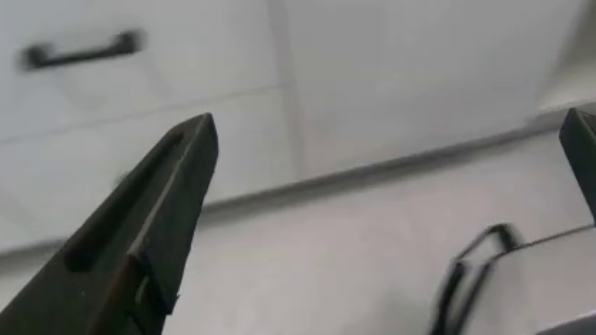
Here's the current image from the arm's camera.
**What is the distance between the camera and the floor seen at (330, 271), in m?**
0.774 m

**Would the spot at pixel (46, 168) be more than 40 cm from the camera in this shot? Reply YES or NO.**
YES

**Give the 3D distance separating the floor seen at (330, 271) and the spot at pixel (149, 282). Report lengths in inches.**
27.6 in

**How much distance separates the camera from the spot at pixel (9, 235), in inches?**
27.4 in

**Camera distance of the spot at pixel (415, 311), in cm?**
72.8 cm

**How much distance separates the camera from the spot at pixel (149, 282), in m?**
0.093 m

